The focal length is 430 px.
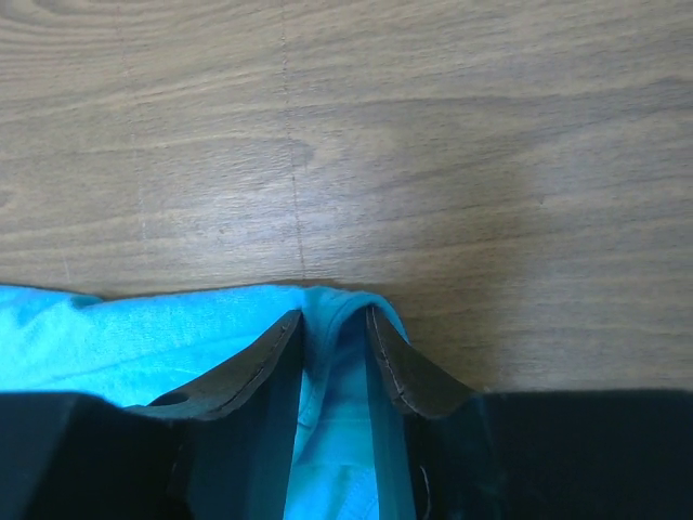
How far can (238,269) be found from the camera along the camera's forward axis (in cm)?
16.7

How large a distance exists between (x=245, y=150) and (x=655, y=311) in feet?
0.478

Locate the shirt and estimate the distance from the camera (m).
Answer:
(130, 336), 0.177 m

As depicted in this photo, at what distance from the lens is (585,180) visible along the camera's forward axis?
127 mm

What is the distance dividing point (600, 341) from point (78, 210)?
0.210m

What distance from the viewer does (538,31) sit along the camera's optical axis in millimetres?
124

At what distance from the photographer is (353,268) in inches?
6.03

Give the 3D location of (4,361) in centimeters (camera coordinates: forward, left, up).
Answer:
(20.0, 16.3, -4.6)

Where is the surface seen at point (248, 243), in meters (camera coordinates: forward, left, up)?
(0.164, 0.038, 0.008)

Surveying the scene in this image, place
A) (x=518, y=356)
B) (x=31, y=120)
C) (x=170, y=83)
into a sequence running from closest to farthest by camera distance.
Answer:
1. (x=518, y=356)
2. (x=170, y=83)
3. (x=31, y=120)

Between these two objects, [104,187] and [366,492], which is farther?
[104,187]

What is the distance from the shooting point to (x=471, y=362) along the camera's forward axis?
0.481ft

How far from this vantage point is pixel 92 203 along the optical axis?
18.3cm

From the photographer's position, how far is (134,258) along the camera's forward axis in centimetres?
18.1

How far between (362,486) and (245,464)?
106 millimetres

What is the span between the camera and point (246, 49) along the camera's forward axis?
15.1 centimetres

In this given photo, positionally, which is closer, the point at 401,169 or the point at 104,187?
the point at 401,169

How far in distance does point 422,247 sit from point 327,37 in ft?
0.254
